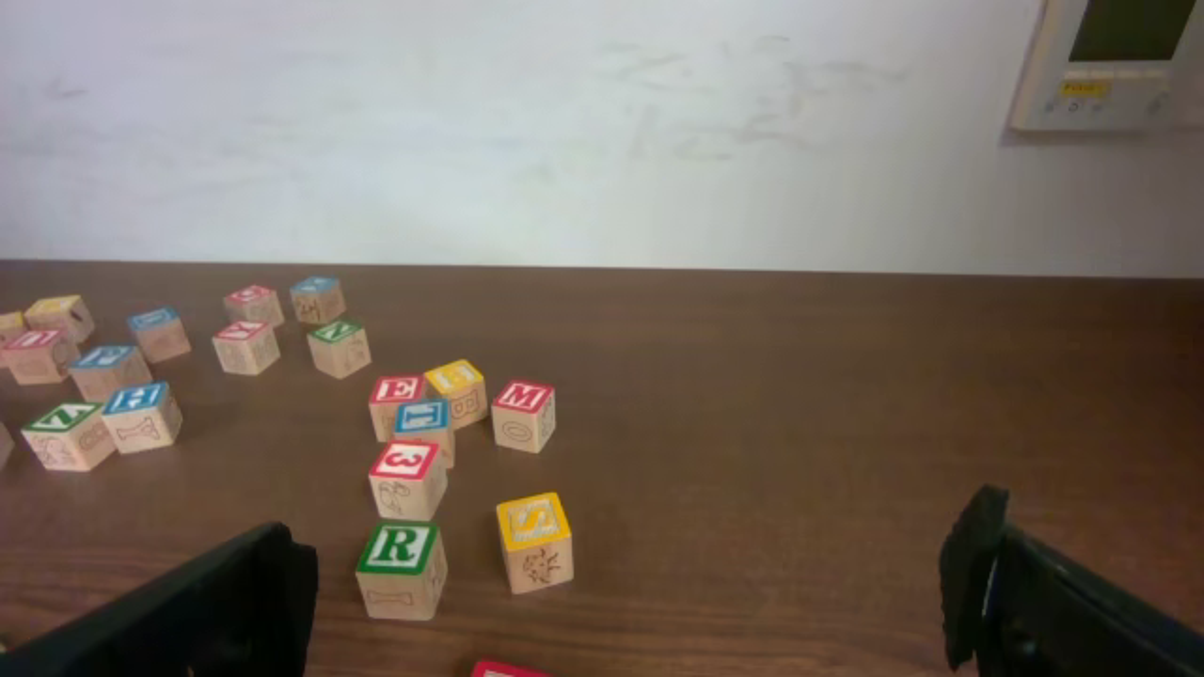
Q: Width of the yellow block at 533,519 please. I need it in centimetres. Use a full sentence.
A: The yellow block at 533,519 has a width of 3.0 centimetres.
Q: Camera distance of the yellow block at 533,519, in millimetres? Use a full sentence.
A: The yellow block at 533,519 has a depth from the camera of 289 millimetres.
